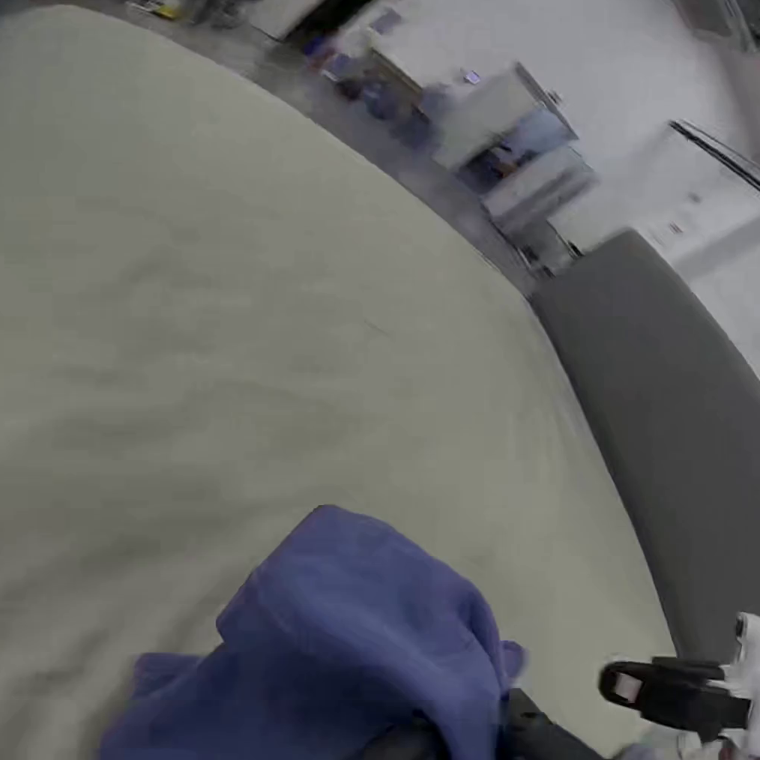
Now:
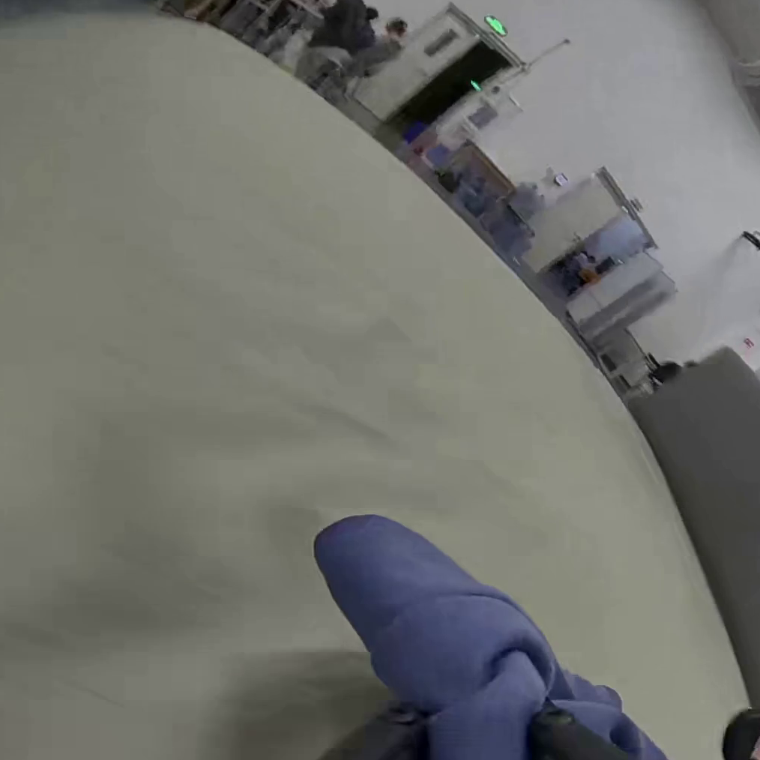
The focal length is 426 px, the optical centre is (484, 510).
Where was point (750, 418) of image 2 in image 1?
[651, 298]
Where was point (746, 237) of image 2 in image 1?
[673, 127]
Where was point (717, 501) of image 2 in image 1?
[617, 386]
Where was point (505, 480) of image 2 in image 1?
[266, 389]
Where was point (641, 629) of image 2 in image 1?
[475, 529]
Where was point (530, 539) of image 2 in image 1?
[290, 447]
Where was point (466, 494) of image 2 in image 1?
[199, 414]
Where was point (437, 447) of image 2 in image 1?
[168, 373]
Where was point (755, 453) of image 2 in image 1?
[656, 334]
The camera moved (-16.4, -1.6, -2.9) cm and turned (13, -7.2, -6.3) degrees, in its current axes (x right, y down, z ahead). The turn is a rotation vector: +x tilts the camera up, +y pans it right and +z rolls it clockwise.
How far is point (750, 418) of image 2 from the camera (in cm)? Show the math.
Same point in image 1: (651, 298)
Lens distortion: too large to triangulate
Depth by eye ≈ 123.9 cm
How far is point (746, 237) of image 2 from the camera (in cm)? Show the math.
Same point in image 1: (673, 127)
Lens distortion: too large to triangulate
Depth by eye ≈ 594.5 cm
